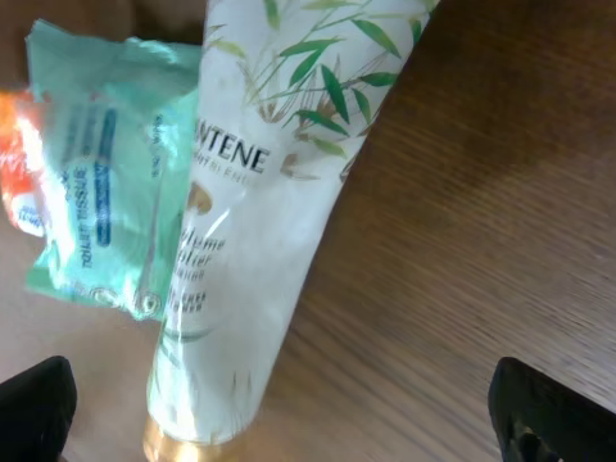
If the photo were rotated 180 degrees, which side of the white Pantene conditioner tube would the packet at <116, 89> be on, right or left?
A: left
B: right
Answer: B
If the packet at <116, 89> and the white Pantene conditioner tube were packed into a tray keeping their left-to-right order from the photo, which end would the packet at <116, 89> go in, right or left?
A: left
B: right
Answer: A
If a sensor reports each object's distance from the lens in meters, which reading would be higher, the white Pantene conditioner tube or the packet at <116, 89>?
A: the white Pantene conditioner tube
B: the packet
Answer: B
